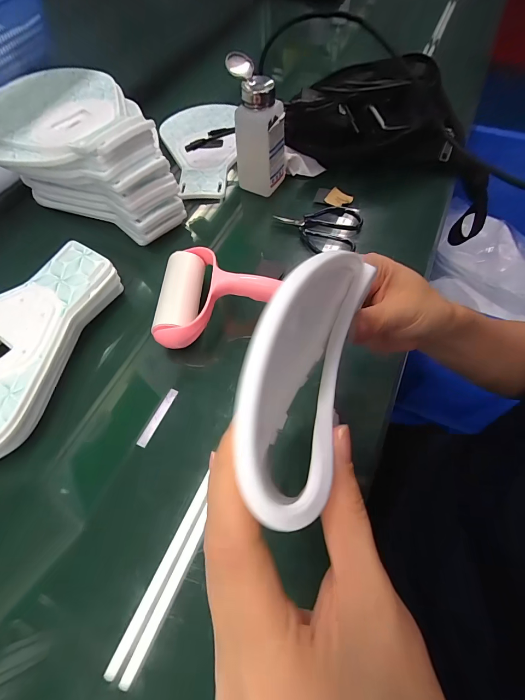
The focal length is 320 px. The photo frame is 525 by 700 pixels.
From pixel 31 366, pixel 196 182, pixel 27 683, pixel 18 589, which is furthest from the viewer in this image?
pixel 27 683

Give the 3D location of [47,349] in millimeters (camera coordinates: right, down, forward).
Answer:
(-213, -1, 320)

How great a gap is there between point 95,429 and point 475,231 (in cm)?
77.1

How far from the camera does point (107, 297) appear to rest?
1.242 ft

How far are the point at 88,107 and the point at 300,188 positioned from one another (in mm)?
304

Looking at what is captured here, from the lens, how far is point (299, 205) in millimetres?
491

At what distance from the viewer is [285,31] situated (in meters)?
1.04

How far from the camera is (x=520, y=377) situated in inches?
12.16

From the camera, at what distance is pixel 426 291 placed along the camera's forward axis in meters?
0.22

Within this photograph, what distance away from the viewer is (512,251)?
638 millimetres

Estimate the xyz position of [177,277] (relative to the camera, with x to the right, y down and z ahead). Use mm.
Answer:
(-114, -97, 433)

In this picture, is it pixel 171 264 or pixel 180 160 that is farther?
pixel 180 160

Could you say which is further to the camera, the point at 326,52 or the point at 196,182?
the point at 326,52

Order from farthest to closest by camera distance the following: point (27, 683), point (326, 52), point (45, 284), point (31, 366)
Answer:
point (326, 52), point (27, 683), point (45, 284), point (31, 366)

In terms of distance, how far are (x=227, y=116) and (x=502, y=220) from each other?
0.61m

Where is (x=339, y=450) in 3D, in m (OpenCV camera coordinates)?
(0.028, 0.036, 0.116)

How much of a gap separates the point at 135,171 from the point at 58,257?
13.0 centimetres

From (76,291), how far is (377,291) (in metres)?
0.30

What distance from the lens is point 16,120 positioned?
1.349ft

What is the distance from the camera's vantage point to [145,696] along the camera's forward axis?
90.0cm

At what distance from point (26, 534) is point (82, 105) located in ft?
2.56

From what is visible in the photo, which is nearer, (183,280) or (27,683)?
(183,280)

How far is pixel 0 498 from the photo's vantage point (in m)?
0.67
